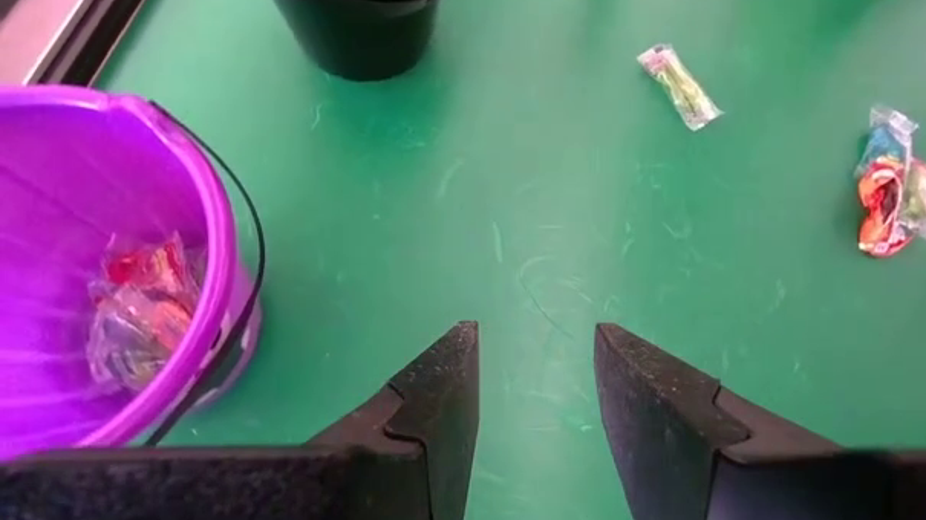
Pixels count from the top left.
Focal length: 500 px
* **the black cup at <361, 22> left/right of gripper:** Left.
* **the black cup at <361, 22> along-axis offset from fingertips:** 24.5 centimeters.
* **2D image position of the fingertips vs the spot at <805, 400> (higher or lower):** Higher.
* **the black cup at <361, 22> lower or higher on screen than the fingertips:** Higher.
